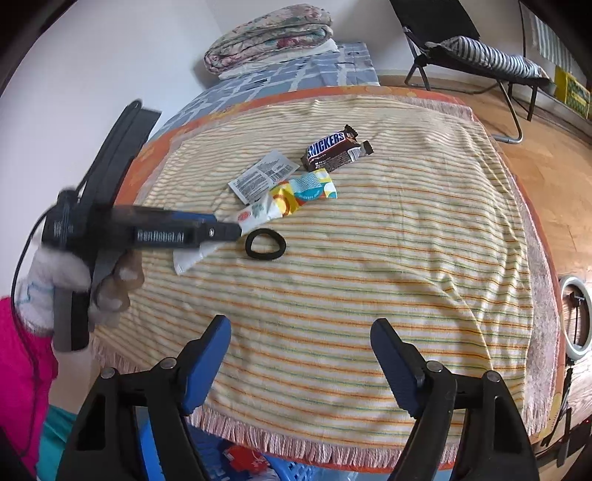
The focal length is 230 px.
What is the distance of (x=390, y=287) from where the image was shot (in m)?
0.169

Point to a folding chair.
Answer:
(481, 55)

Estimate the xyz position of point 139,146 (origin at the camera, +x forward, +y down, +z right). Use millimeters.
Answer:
(111, -74, -105)

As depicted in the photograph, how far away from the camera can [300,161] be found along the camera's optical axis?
0.887ft

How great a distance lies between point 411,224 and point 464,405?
169 millimetres

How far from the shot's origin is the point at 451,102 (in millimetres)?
324

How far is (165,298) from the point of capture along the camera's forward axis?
22.3cm

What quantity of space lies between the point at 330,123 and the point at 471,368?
356 millimetres

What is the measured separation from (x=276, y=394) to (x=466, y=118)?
478mm

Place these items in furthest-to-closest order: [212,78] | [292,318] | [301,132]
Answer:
[212,78] > [301,132] > [292,318]

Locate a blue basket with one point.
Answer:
(258, 462)

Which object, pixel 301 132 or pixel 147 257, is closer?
pixel 147 257

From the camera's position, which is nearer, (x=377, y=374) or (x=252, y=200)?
(x=377, y=374)

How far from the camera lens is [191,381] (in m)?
0.065

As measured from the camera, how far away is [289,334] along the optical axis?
0.567 ft

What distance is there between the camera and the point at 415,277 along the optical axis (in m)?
0.166

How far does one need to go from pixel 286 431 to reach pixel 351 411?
0.169 ft

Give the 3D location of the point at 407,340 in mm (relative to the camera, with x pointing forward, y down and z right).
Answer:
(147, 62, 82)

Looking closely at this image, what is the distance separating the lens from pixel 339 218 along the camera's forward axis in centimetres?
21.4
